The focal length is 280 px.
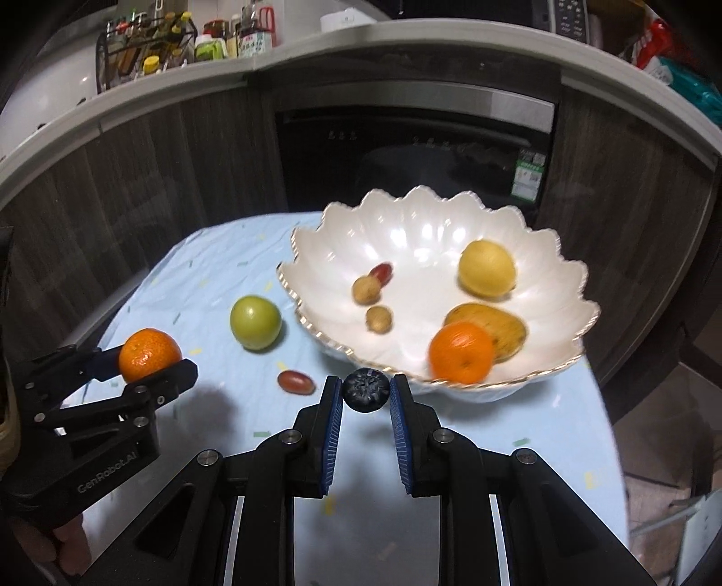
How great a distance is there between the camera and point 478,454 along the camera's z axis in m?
0.066

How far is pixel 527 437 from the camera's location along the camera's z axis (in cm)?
16.8

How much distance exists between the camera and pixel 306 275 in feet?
0.811

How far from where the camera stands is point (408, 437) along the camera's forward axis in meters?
0.079

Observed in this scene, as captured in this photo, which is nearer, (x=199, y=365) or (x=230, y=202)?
(x=199, y=365)

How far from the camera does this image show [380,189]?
0.534 meters

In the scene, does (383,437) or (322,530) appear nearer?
(322,530)

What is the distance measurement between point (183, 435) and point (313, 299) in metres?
0.167

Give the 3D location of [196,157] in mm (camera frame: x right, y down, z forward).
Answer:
(-366, -333, 456)

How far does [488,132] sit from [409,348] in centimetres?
37.3

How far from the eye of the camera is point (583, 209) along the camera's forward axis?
327mm

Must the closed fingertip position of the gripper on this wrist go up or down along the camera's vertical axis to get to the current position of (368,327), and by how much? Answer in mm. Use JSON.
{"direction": "up", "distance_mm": 22}

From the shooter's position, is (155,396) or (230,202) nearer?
(155,396)

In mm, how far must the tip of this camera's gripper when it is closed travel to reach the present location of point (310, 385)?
92

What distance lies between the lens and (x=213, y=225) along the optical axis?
57.7 cm

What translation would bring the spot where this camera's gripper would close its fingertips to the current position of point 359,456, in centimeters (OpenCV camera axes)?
(-0.5, 6.5, 4.4)

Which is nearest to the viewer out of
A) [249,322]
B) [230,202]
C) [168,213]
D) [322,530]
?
[322,530]

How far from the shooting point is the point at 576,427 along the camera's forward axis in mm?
163

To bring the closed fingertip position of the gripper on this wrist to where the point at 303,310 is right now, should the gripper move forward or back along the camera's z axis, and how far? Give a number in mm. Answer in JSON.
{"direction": "forward", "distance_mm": 62}

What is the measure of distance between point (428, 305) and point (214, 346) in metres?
0.217

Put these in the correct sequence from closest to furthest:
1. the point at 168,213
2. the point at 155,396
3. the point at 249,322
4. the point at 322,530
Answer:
the point at 155,396 → the point at 322,530 → the point at 249,322 → the point at 168,213

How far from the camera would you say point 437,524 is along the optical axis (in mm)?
134

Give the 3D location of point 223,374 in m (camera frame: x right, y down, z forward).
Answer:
(-0.128, 0.058, 0.223)

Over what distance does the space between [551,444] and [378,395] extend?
0.158 metres

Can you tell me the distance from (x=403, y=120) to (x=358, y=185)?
182 millimetres

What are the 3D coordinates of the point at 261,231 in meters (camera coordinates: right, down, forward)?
(-0.162, -0.125, 0.404)

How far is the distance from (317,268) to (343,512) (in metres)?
0.213
